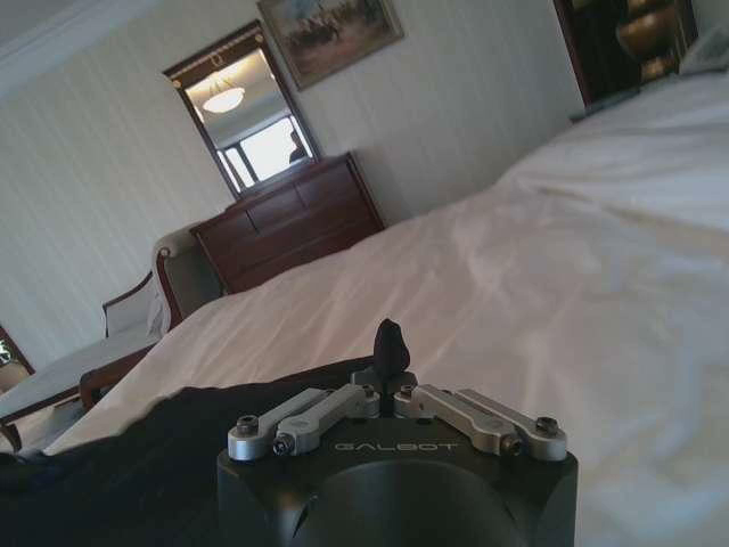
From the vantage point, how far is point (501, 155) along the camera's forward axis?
10.395 feet

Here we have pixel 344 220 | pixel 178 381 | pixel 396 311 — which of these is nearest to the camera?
pixel 396 311

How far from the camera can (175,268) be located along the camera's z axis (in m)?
2.836

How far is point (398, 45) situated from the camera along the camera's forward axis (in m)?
2.990

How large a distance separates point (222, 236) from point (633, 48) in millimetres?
2402

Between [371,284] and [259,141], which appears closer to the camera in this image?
[371,284]

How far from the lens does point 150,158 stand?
3.274 m

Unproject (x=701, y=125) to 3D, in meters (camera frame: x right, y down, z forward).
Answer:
(0.484, -0.214, 0.625)

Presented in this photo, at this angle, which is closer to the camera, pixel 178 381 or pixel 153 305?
pixel 178 381

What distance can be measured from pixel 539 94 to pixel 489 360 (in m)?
3.101

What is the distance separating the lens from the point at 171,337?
1231mm

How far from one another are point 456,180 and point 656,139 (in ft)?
8.618

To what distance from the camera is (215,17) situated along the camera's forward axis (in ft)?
9.772

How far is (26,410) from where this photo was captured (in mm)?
3002

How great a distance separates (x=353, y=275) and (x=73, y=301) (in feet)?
11.561

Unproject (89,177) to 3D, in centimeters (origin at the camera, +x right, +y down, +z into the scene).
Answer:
(-203.1, -75.4, 333.3)

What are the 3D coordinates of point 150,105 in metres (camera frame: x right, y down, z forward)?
(-1.487, -1.229, 3.164)

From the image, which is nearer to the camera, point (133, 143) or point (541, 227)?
point (541, 227)

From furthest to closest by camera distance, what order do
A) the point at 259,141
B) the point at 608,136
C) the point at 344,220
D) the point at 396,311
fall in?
the point at 259,141 → the point at 344,220 → the point at 608,136 → the point at 396,311

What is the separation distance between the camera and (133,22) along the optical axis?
300.3 cm

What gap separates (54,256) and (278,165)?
197.9 centimetres

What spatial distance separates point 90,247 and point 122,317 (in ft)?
1.980

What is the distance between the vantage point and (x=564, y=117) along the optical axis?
3.060 metres
